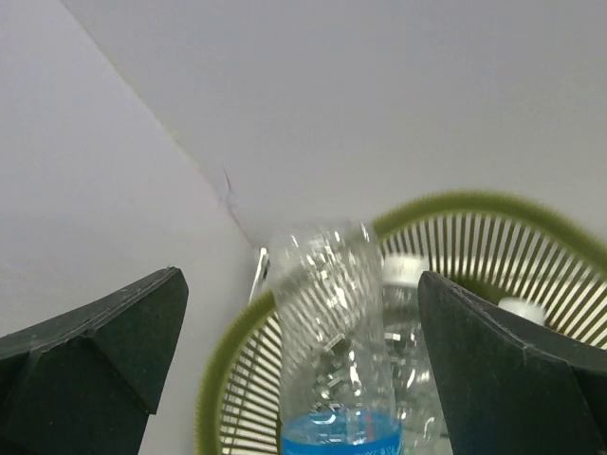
Operator: How far into the scene is the bin at (512, 213), counting from the camera, in m?
Robot: 0.251 m.
Operator: How far into the scene is the surface at (392, 248), counting from the camera, in m?
Robot: 0.286 m.
Operator: How far into the scene is the surface at (436, 288), counting from the camera, in m?
Robot: 0.125 m.
Operator: How far into the scene is the surface at (321, 107), counting from the camera, in m?
Robot: 0.386 m.
Operator: How far into the scene is the surface at (13, 425), counting from the camera, in m?
Robot: 0.067 m.
Operator: How far into the scene is the surface at (517, 83), counting from the camera, in m?
Robot: 0.326 m.
Operator: Is it the surface at (234, 414) or the surface at (484, 180) that's closer to the camera?
Robot: The surface at (234, 414).
